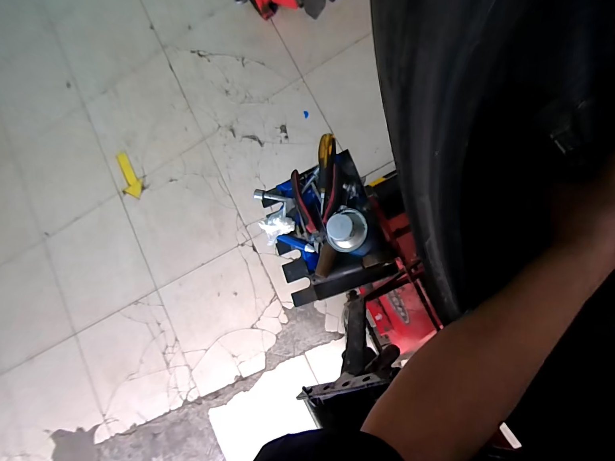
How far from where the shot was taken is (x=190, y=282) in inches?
57.93

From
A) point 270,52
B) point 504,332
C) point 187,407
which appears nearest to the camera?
point 504,332

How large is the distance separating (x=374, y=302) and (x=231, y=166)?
981 mm

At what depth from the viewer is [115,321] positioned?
1.437 m

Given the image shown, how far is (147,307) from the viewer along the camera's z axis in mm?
1477

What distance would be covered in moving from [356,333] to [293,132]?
120.3 cm

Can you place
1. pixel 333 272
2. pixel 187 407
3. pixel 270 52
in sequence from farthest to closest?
pixel 270 52 > pixel 187 407 > pixel 333 272

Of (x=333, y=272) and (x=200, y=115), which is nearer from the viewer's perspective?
(x=333, y=272)

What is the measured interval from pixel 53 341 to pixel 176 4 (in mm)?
2105

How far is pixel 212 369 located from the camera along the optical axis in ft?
4.662

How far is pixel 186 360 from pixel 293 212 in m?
1.284

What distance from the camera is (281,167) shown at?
1.462 meters

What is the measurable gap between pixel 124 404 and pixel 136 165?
130.0cm

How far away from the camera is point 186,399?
1418 mm

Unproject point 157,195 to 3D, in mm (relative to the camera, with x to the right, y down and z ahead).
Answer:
(-887, -206, 1681)

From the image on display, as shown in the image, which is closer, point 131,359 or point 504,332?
point 504,332

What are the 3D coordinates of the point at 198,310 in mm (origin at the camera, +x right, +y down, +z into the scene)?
(-556, 410, 1457)

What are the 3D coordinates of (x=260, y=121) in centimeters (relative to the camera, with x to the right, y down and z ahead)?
(-24.4, -56.2, 149.2)

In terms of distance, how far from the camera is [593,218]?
0.255m

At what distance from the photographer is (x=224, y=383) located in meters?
1.396

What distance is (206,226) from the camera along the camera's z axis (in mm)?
1545

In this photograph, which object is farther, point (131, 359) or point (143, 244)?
point (143, 244)

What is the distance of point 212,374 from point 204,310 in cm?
31.4
